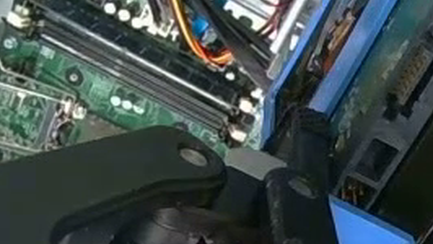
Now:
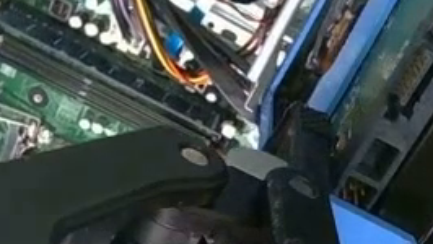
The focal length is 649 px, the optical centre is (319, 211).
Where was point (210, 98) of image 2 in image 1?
[230, 77]
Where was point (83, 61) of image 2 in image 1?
[117, 42]
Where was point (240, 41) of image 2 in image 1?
[255, 26]
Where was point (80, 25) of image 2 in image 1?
[114, 11]
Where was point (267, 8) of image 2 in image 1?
out of view
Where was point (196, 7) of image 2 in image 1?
out of view
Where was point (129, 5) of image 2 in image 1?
out of view
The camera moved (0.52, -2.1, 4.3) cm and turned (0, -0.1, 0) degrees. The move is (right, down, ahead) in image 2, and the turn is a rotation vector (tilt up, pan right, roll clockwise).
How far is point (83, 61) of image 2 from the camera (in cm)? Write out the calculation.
Same point in image 1: (117, 42)
Lens distortion: small
With the camera's turn undone = (117, 42) rotated by (0, 0.1, 0) degrees = (118, 42)
Shift in x = 118 − 83 = 35 px
Pixels from centre = 118 − 319 = -201 px
Depth = (focal length × move right − pixels from centre × move ahead) / shift = (649 × 0.52 − (-201) × 4.3) / 35 = (337.48 − (-864.3)) / 35 = 1201.78 / 35 = 34.3 cm
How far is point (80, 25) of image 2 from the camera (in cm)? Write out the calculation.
Same point in image 1: (114, 11)
Lens distortion: small
With the camera's turn undone = (114, 11) rotated by (0, 0.1, 0) degrees = (115, 11)
Shift in x = 115 − 80 = 35 px
Pixels from centre = 115 − 319 = -204 px
Depth = (focal length × move right − pixels from centre × move ahead) / shift = (649 × 0.52 − (-204) × 4.3) / 35 = (337.48 − (-877.2)) / 35 = 1214.68 / 35 = 34.7 cm
